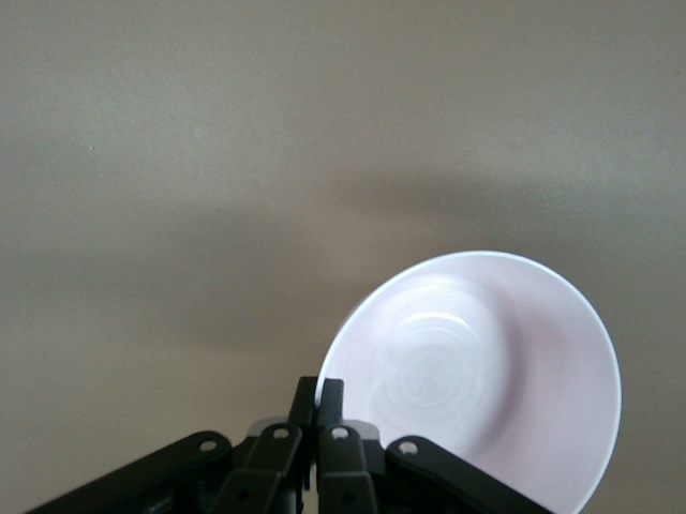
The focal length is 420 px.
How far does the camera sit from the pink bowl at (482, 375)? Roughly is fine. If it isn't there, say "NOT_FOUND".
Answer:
about 20 cm
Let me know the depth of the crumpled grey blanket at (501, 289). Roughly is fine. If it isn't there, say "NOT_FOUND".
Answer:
NOT_FOUND
